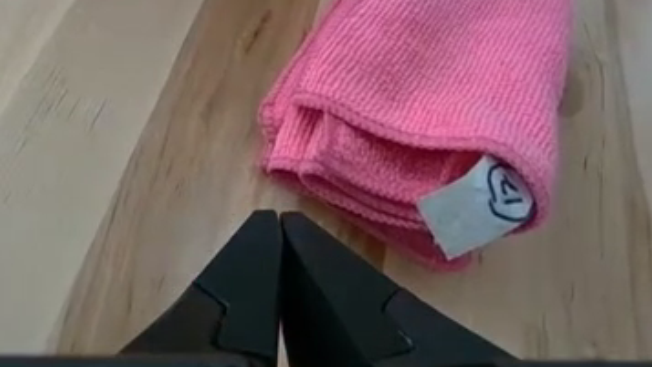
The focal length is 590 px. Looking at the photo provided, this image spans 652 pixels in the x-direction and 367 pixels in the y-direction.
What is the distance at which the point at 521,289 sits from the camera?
0.210 m

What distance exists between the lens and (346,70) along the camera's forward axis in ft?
0.604

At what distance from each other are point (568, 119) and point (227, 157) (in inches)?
5.68

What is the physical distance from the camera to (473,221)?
0.179 meters

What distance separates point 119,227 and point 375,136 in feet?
0.269

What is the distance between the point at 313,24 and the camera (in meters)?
0.236

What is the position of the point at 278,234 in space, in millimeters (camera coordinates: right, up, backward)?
(-8, -8, -92)

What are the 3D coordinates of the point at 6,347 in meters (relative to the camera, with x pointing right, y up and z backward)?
(-0.084, -0.044, -0.149)

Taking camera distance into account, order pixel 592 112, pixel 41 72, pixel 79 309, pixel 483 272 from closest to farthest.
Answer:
pixel 79 309 < pixel 41 72 < pixel 483 272 < pixel 592 112

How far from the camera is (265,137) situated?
0.670ft

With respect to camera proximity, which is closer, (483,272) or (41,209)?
(41,209)

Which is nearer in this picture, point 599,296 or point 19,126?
point 19,126

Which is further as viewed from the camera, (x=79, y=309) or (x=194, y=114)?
(x=194, y=114)

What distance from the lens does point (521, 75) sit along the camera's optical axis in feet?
0.654

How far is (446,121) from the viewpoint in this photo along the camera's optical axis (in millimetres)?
182

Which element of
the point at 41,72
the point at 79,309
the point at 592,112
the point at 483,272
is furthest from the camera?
the point at 592,112

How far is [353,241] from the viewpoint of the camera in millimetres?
198

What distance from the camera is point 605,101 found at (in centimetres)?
26.7

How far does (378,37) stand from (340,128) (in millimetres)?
36

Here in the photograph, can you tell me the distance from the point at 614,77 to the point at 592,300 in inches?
4.34

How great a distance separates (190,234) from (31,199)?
4.9 centimetres

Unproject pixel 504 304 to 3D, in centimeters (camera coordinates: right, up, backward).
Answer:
(5.7, -3.9, -20.6)
